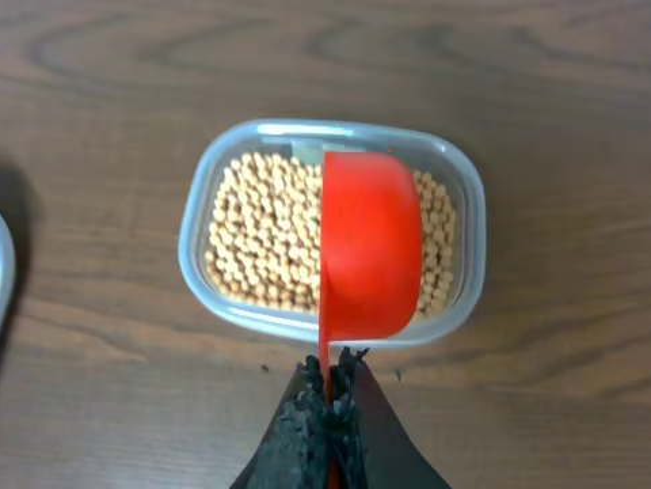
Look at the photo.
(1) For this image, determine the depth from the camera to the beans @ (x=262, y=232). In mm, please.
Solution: about 248 millimeters
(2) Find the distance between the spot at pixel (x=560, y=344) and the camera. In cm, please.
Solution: about 28.0 centimeters
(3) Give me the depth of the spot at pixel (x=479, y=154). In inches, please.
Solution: about 12.8 inches
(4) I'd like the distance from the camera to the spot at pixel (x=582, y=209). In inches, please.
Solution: about 12.2 inches
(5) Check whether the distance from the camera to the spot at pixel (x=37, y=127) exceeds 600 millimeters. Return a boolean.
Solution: false
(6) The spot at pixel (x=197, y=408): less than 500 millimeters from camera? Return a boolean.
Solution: true
